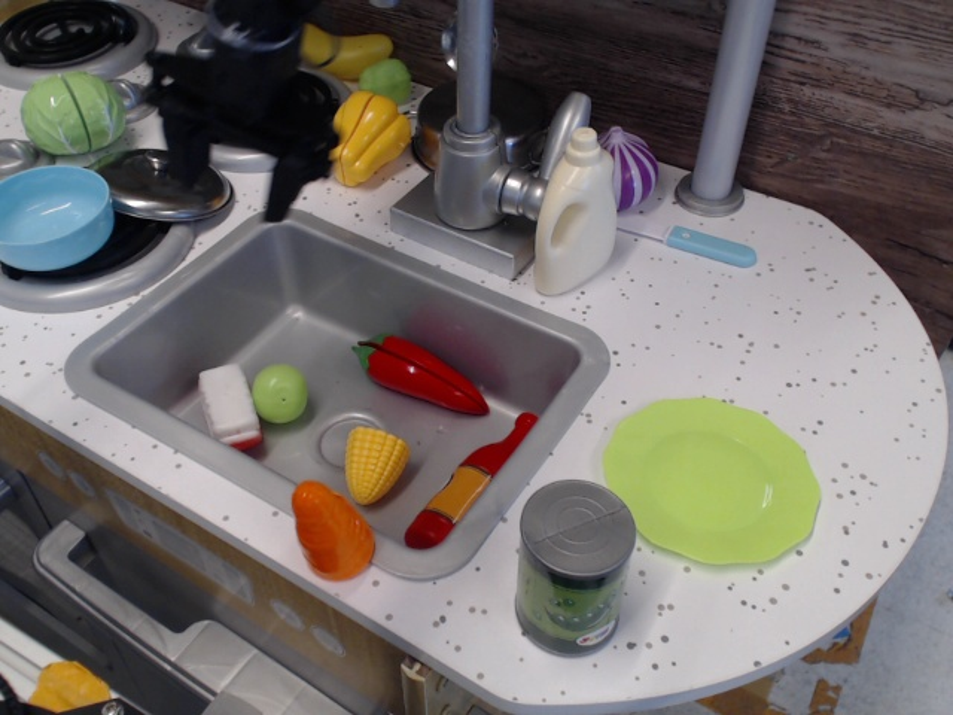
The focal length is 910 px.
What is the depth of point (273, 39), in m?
0.405
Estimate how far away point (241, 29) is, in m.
0.404
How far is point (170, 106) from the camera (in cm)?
44.8
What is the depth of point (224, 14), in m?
0.403
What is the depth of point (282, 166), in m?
0.457
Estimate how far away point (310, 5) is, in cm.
40.3
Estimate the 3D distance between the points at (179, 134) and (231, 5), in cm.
8.5
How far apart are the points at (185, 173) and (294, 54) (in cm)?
9.3
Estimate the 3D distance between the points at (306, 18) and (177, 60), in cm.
8.2
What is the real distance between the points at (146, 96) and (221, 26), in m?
0.078
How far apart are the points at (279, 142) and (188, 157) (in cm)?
5.6
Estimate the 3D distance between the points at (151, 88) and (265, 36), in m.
0.089
